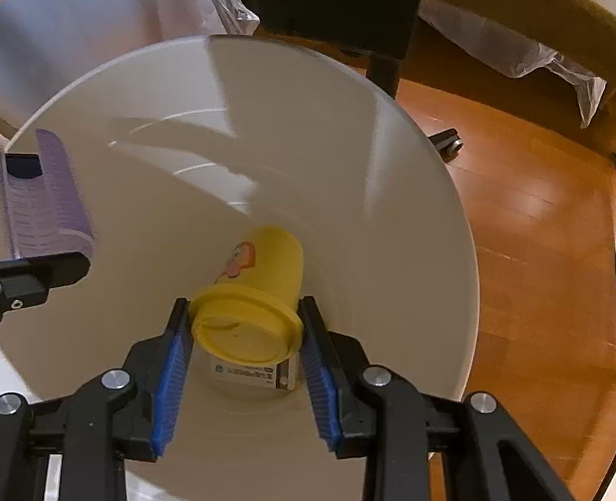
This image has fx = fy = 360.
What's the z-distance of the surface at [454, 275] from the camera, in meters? Approximately 0.128m.
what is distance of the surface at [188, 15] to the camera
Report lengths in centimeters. The camera is 47.7cm from the surface at [188, 15].
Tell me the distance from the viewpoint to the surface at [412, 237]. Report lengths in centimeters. Roughly 14.5cm from the viewpoint.
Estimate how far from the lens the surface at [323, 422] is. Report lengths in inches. Approximately 3.0in.
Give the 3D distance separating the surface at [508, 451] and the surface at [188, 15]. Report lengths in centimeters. Best guess: 63.4cm.
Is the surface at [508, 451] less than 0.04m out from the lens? no
